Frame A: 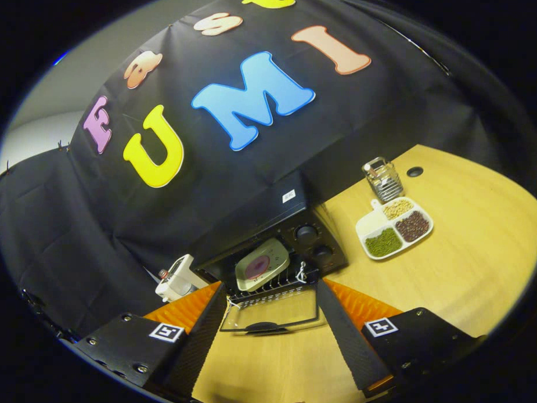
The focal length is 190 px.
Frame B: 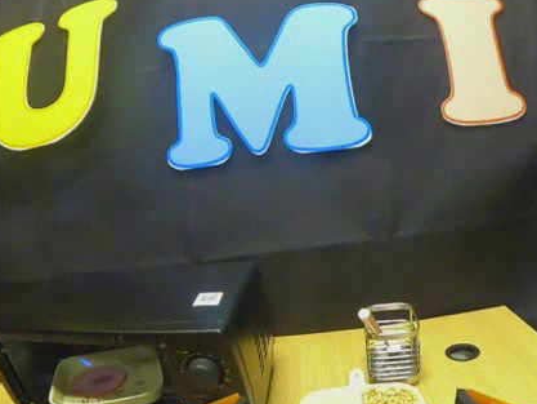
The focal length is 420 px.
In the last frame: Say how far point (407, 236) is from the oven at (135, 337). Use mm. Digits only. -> 507
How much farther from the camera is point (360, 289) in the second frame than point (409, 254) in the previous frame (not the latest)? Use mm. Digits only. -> 446
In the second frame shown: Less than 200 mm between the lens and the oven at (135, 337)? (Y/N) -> N
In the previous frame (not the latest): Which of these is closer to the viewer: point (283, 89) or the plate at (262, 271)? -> plate at (262, 271)
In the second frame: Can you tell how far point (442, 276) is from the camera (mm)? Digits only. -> 701
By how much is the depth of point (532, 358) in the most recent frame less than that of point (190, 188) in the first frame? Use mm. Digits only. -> 230
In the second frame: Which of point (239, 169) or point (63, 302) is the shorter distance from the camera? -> point (63, 302)
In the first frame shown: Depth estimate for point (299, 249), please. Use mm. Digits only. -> 354
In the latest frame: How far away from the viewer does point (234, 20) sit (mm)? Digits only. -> 713
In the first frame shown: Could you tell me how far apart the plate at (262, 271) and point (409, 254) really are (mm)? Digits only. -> 328
